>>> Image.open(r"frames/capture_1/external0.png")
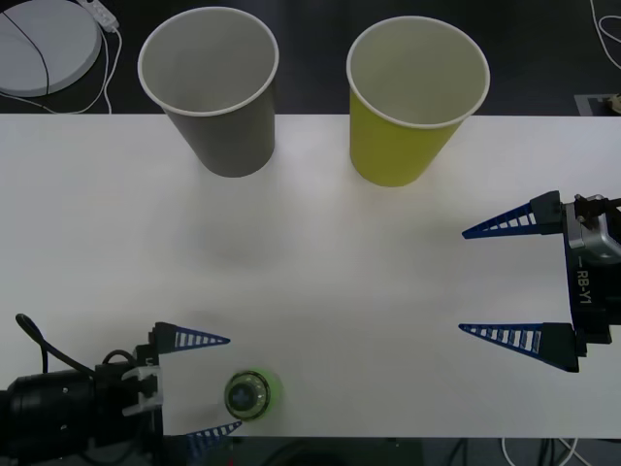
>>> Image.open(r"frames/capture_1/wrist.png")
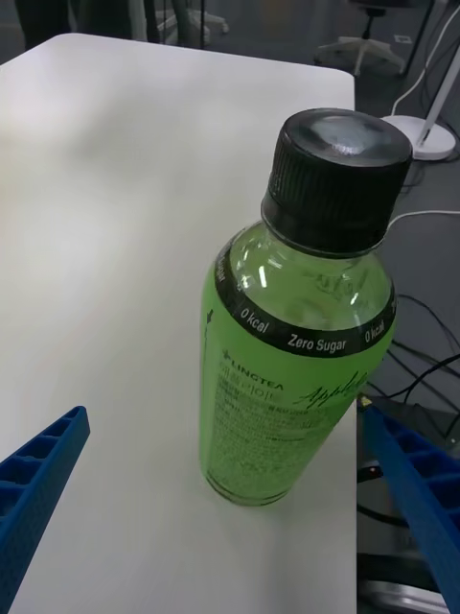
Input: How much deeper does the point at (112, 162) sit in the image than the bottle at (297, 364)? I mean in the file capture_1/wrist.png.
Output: Around 36.2 cm, I think.
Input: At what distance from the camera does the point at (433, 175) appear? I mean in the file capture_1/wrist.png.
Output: Around 194.5 cm.
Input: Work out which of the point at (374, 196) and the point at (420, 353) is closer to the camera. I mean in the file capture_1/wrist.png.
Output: The nearer one is the point at (374, 196).
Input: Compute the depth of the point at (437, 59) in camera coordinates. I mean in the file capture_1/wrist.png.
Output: It's roughly 296.6 cm from the lens.
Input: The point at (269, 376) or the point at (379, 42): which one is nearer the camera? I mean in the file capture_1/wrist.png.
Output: That's the point at (269, 376).
